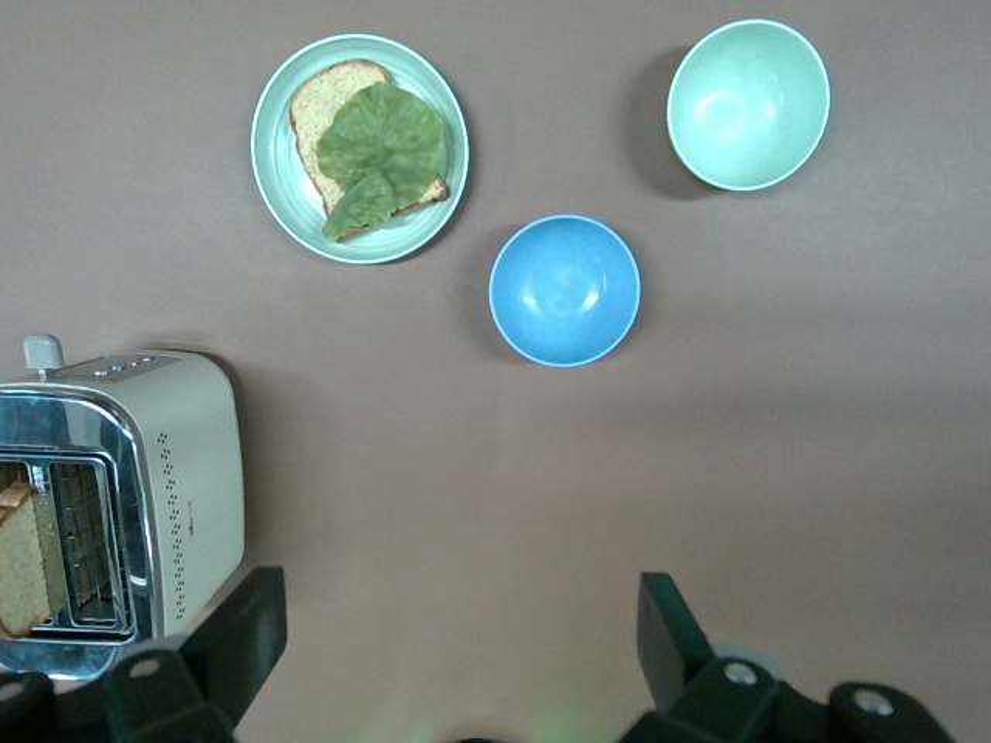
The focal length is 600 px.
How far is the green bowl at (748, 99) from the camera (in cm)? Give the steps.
Physical size: about 13.3 cm
Edges: (668, 104), (829, 104)
Size in the image = 829 - 668 = 161 px
Distance from the camera = focal length * physical size / size in the image = 600 * 13.3 / 161 = 49.6 cm
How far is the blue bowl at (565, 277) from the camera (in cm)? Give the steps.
Physical size: about 13.9 cm
Edges: (565, 215), (565, 366)
Size in the image = 366 - 215 = 151 px
Distance from the camera = focal length * physical size / size in the image = 600 * 13.9 / 151 = 55.2 cm
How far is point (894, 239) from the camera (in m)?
0.573
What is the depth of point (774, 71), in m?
0.522
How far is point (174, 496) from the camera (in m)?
0.494
